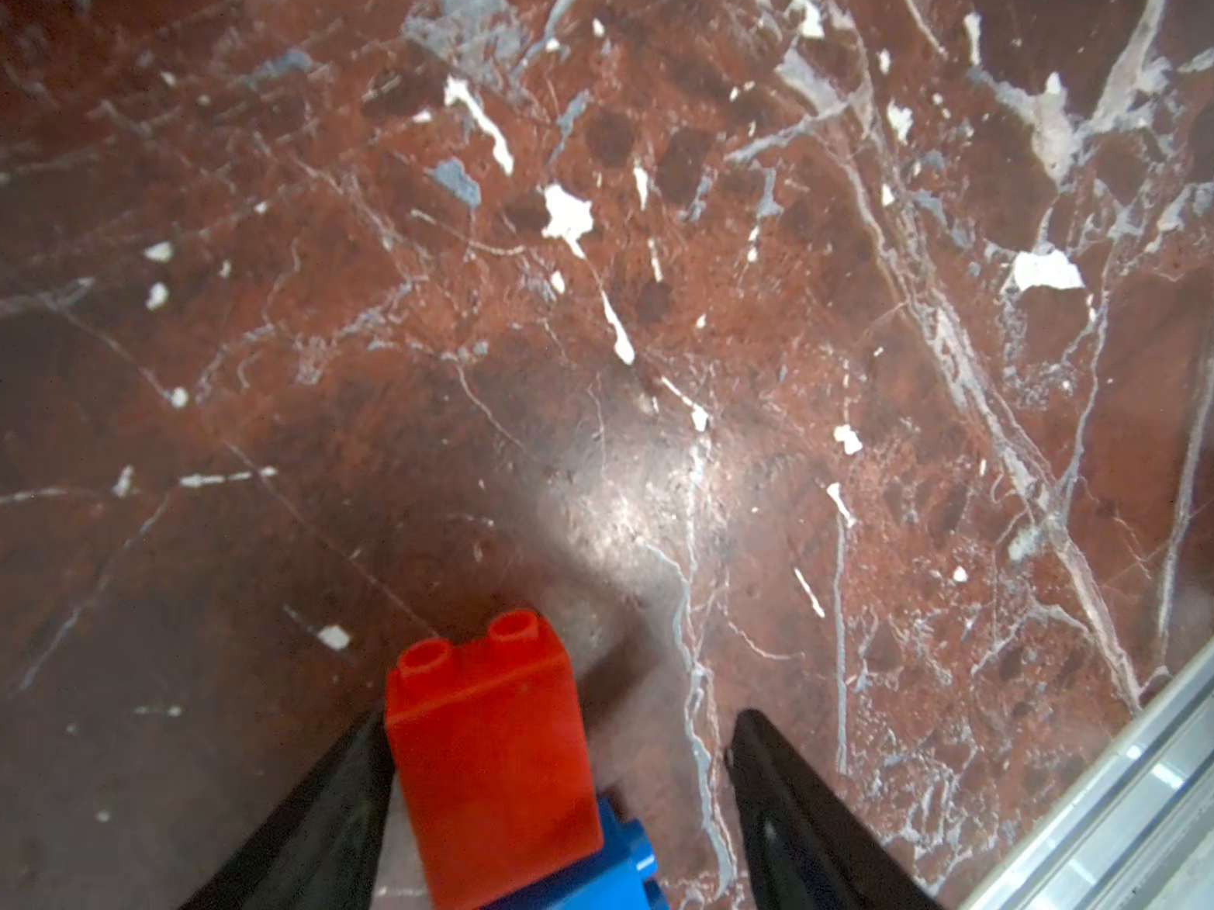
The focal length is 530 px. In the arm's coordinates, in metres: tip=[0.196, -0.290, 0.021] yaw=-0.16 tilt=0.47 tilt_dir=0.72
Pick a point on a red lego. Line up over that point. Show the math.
Red lego: pixel (484, 727)
Spot straight below the gripper: (558, 744)
Offset right in the picture ≈ -0.013 m
Offset up in the picture ≈ 0.007 m
Picture right, in the arm's axes = (cos(yaw), sin(yaw)) = (cos(-0.16), sin(-0.16)) = (0.987, -0.159)
Picture up, in the arm's axes = (-sin(yaw), cos(yaw)) = (0.159, 0.987)
Move = offset right · picture right + offset up · picture up = -0.013 · (0.987, -0.159) + 0.007 · (0.159, 0.987) = (-0.012, 0.009) m
Target = tip + move = (0.196, -0.290) + (-0.012, 0.009) = (0.184, -0.281) m
Distance to move = √((-0.012)² + 0.009²) = 0.015 m
Lined up to begin with (within 0.02 m)? 0.015 < 0.02, so yes
